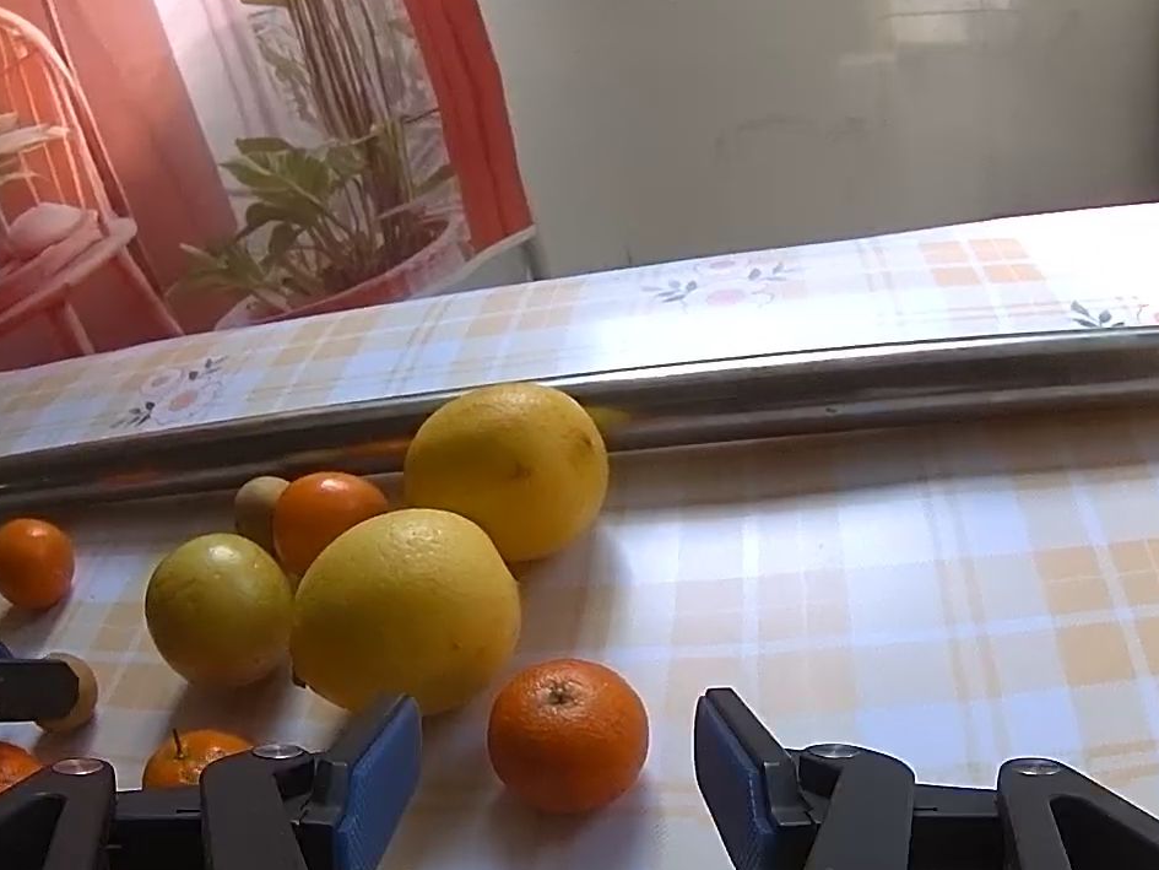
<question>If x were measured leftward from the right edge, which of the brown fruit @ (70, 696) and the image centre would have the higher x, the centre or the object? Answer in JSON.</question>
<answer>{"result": "the object"}</answer>
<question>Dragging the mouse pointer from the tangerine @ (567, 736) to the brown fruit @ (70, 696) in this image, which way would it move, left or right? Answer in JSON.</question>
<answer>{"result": "left"}</answer>
